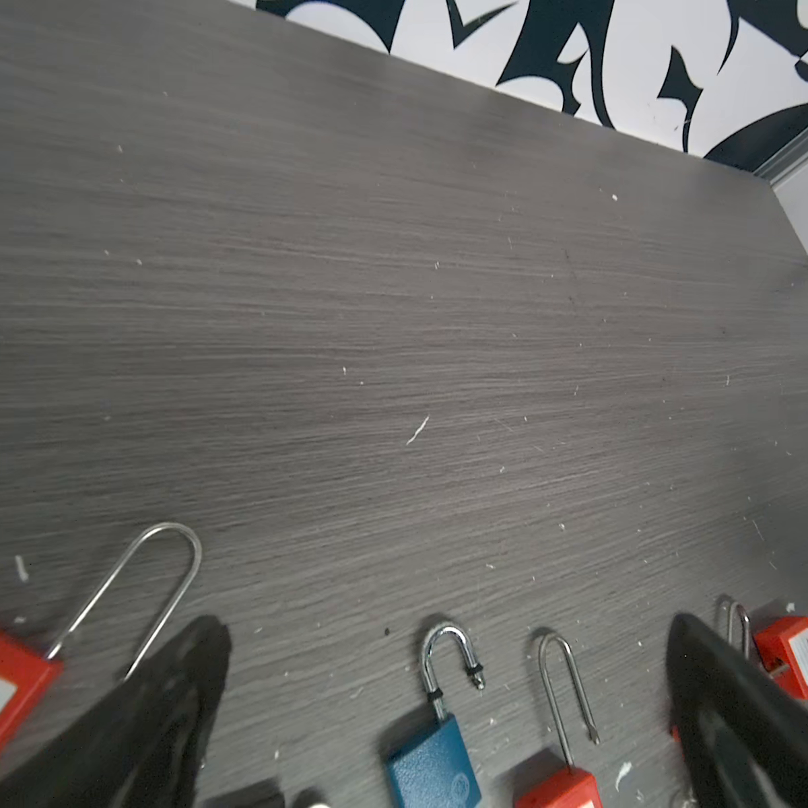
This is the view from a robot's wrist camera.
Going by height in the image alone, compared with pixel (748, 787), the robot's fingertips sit higher.
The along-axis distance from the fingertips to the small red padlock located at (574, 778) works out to 5.8 centimetres.
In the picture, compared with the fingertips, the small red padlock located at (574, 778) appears lower.
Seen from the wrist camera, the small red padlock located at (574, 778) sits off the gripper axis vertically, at 17.9 centimetres down.
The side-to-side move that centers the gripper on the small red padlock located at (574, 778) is 6.8 centimetres right.
